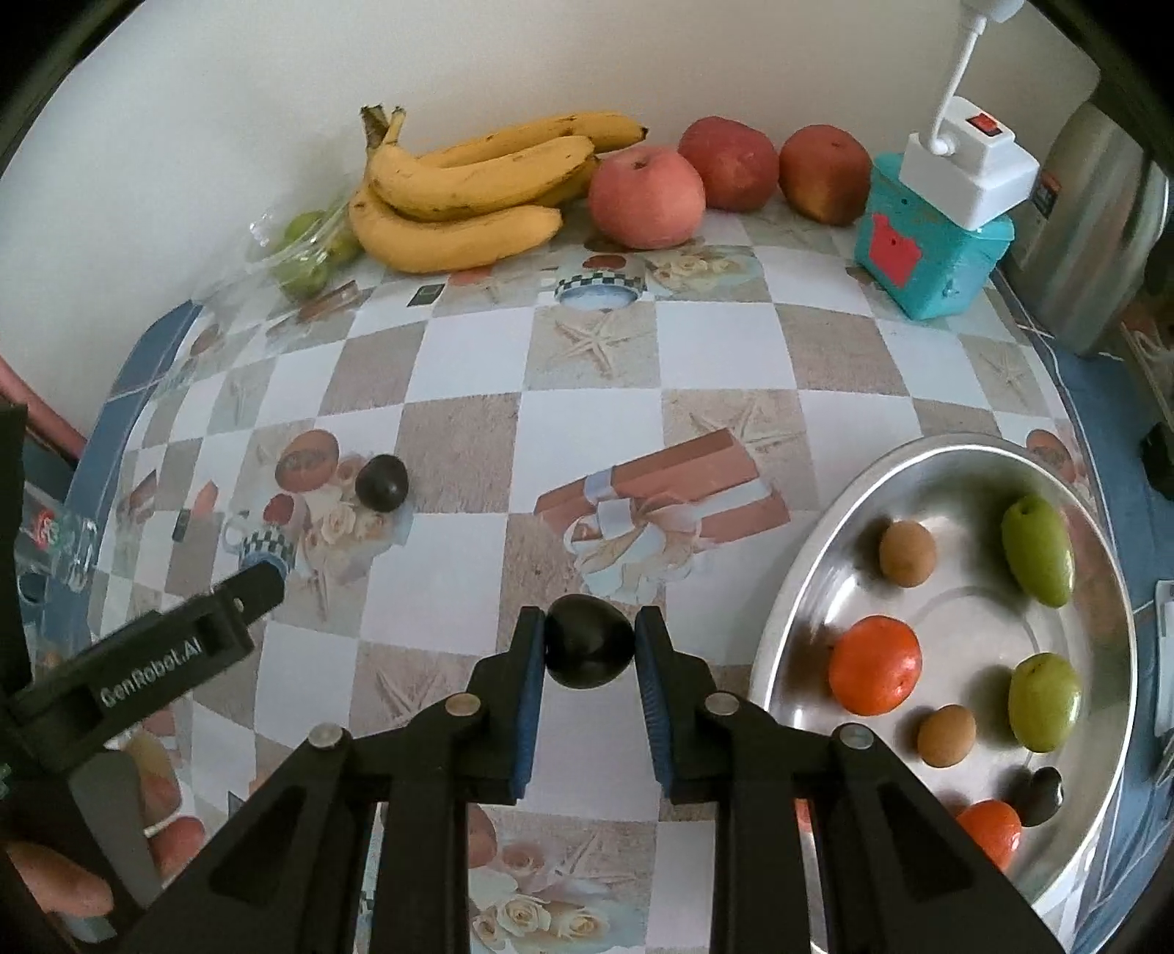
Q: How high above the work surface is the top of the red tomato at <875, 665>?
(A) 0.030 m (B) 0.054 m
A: A
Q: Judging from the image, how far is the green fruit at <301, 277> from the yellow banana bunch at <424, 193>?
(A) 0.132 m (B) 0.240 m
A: A
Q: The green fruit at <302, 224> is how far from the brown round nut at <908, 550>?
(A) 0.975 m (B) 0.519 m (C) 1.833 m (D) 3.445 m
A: B
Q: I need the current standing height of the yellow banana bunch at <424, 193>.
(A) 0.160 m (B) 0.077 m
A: B
